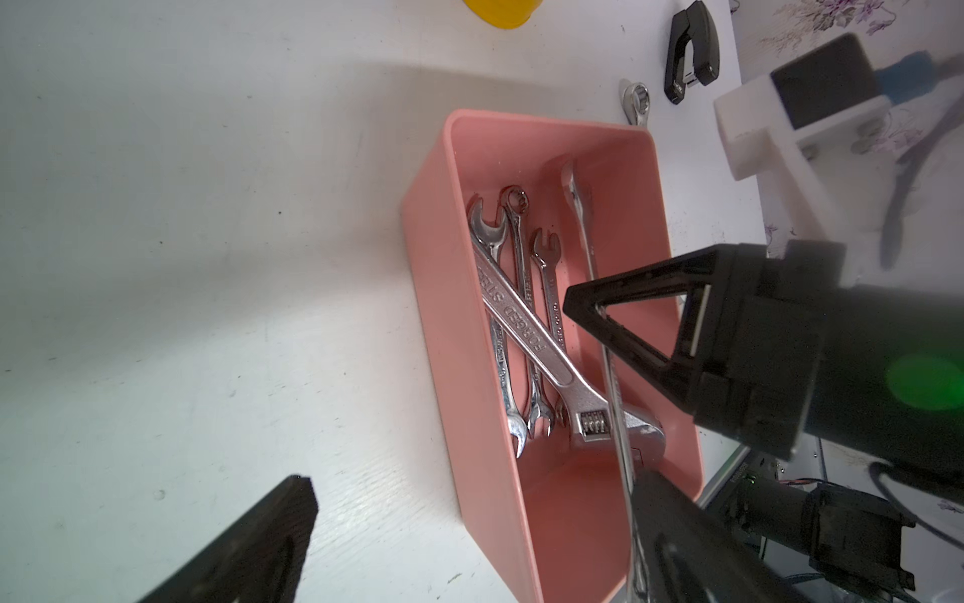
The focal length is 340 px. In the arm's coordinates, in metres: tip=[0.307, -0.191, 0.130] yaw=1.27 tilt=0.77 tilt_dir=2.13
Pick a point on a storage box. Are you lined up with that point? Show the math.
Storage box: at (503, 154)
Spot straight below the gripper: (368, 406)
Offset right in the image ≈ 0.061 m
Offset up in the image ≈ 0.136 m
Image right, in the arm's axes = (cos(yaw), sin(yaw)) = (cos(1.27), sin(1.27)) = (0.296, 0.955)
Image up, in the arm's axes = (-sin(yaw), cos(yaw)) = (-0.955, 0.296)
Move = offset right × image right + offset up × image up = 0.061 × (0.296, 0.955) + 0.136 × (-0.955, 0.296) = (-0.112, 0.099) m
New position = tip + move = (0.307, -0.191) + (-0.112, 0.099) = (0.195, -0.092) m
Length of the move = √((-0.112)² + 0.099²) = 0.149 m
Lined up (within 0.02 m)? 0.149 ≥ 0.02, so no
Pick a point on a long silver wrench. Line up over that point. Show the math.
Long silver wrench: at (584, 400)
Spot straight below the gripper: (368, 406)
Offset right in the image ≈ 0.143 m
Offset up in the image ≈ -0.007 m
Image right, in the arm's axes = (cos(yaw), sin(yaw)) = (cos(1.27), sin(1.27)) = (0.296, 0.955)
Image up, in the arm's axes = (-sin(yaw), cos(yaw)) = (-0.955, 0.296)
Move = offset right × image right + offset up × image up = 0.143 × (0.296, 0.955) + (-0.007) × (-0.955, 0.296) = (0.049, 0.134) m
New position = tip + move = (0.307, -0.191) + (0.049, 0.134) = (0.356, -0.057) m
Length of the move = √(0.049² + 0.134²) = 0.143 m
Already lined up (within 0.02 m)? 0.143 ≥ 0.02, so no
